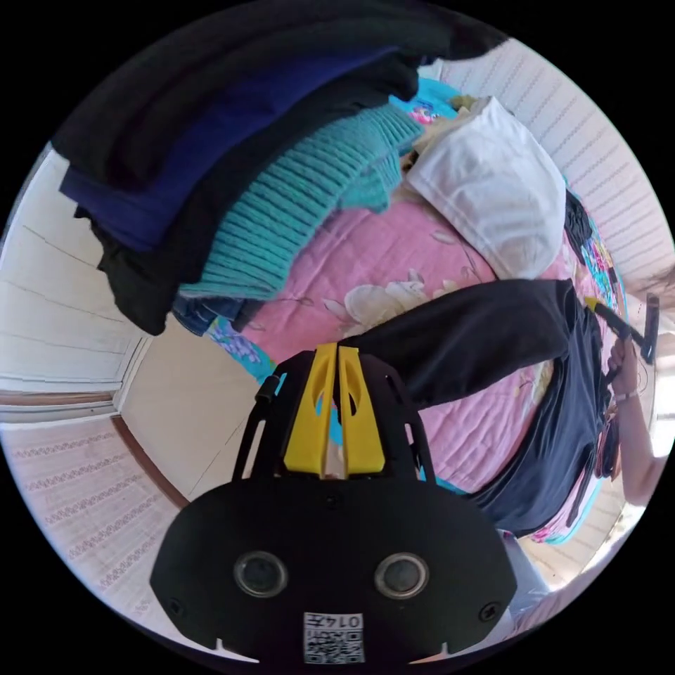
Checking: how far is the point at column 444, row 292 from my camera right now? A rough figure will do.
~24cm
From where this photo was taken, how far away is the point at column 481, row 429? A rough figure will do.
~25cm
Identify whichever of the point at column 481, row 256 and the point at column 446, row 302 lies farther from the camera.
the point at column 481, row 256
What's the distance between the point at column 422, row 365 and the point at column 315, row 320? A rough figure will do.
~13cm
